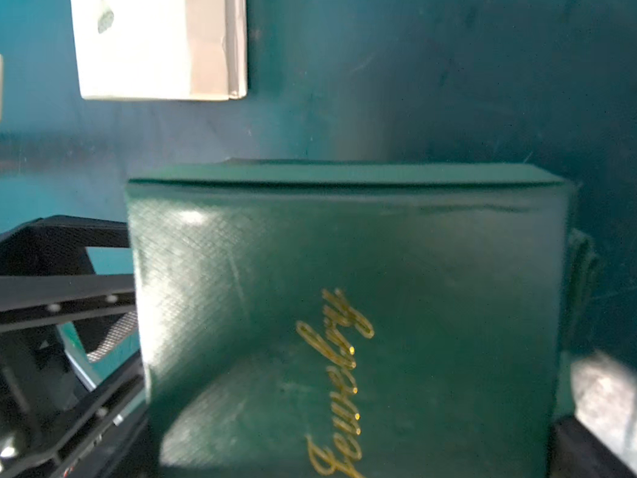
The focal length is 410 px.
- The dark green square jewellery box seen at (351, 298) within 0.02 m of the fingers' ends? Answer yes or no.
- No.
